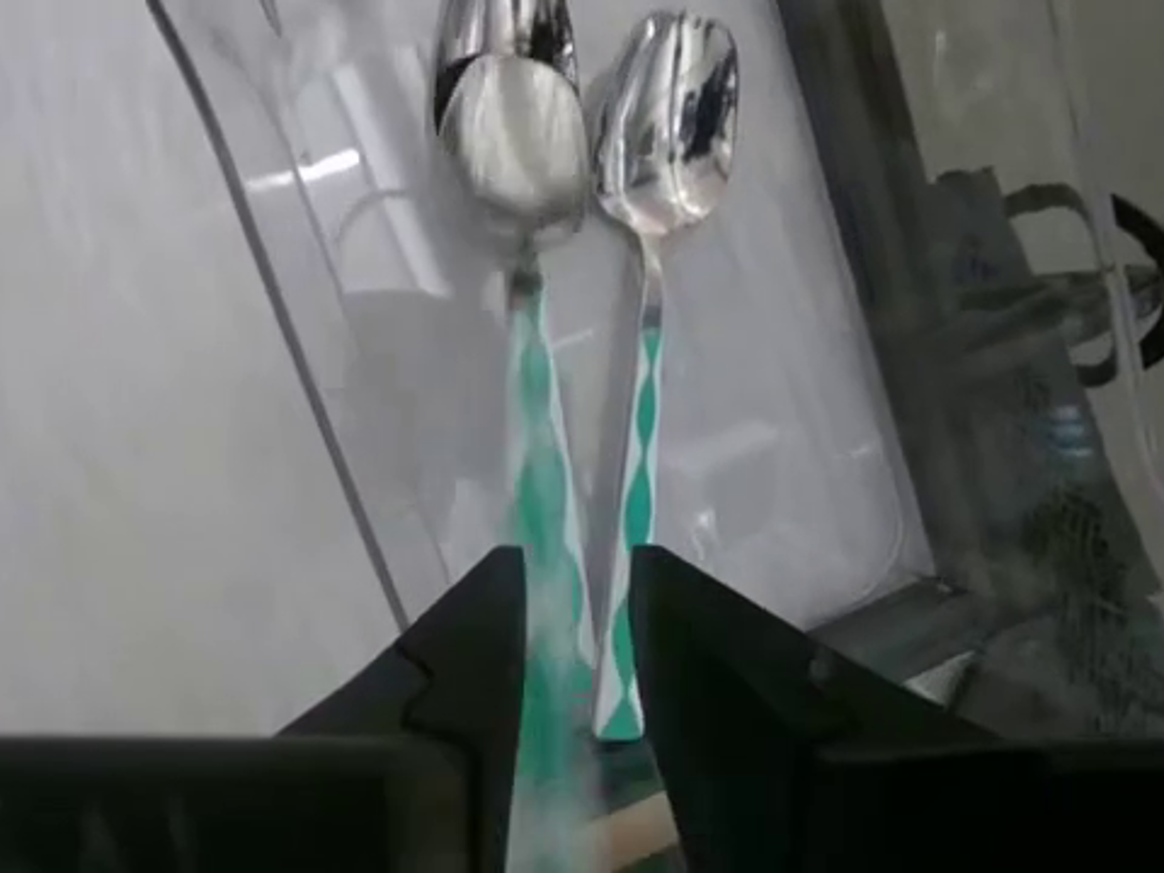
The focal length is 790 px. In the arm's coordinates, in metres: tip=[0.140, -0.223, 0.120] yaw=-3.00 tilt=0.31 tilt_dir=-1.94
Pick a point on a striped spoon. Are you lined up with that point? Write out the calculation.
Striped spoon: pixel (527, 267)
Where the gripper would land: (473, 465)
Error right in the image ≈ 0.014 m
Error up in the image ≈ 0.057 m
Image right, in the arm's axes = (cos(yaw), sin(yaw)) = (cos(-3.00), sin(-3.00)) = (-0.990, -0.141)
Image up, in the arm's axes = (-sin(yaw), cos(yaw)) = (0.141, -0.990)
Move = error right · image right + error up · image up = 0.014 · (-0.990, -0.141) + 0.057 · (0.141, -0.990) = (-0.006, -0.058) m
New position = tip + move = (0.140, -0.223) + (-0.006, -0.058) = (0.134, -0.281) m
Distance to move = √((-0.006)² + (-0.058)²) = 0.058 m
Lined up (within 0.02 m)? 0.058 ≥ 0.02, so no
